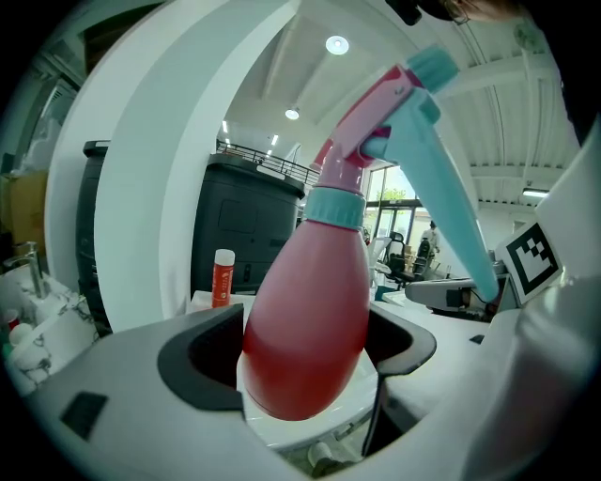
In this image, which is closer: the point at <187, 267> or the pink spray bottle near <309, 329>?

the pink spray bottle near <309, 329>

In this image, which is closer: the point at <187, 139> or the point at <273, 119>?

the point at <187, 139>

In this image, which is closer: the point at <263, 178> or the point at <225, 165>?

the point at <225, 165>

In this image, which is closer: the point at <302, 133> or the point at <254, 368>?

the point at <254, 368>

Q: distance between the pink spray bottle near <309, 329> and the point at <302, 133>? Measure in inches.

271.5 inches

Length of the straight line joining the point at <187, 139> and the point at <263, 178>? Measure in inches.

14.1 inches

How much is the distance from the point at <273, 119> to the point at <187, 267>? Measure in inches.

255.3 inches

